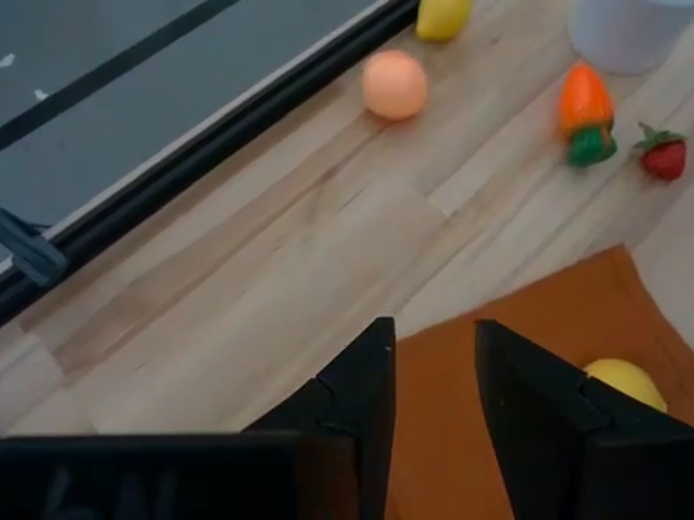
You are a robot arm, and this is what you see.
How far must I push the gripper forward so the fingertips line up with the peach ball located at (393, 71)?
28.6 cm.
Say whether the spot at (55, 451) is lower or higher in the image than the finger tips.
Lower.
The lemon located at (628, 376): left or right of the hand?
Right.
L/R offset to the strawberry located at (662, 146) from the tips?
Right: 20.1 cm.
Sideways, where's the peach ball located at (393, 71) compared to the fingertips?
Left: 1.2 cm.
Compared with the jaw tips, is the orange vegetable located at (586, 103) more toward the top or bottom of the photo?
Top.
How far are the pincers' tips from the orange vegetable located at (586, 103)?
32.7 cm.
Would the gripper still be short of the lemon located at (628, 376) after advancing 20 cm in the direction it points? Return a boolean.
False
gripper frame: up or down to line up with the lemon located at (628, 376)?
Down.
